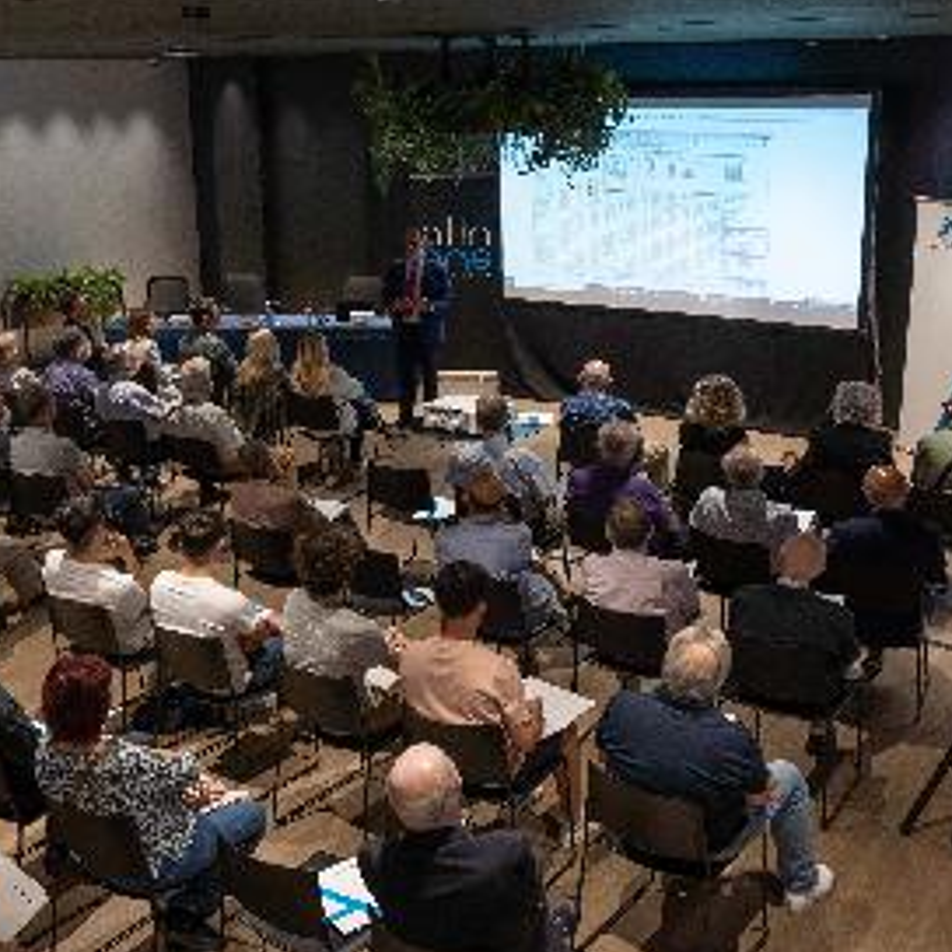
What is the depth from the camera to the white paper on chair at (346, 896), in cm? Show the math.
Edge pixels: (330, 865), (359, 932)
Physical size across the view ≈ 23.0 cm
Apparent size = √((359 - 330)² + (932 - 865)²) = 73 px
Focal length ≈ 1390 px
Distance = focal length × physical size / apparent size = 1390 × 23.0 / 73 = 437.9 cm
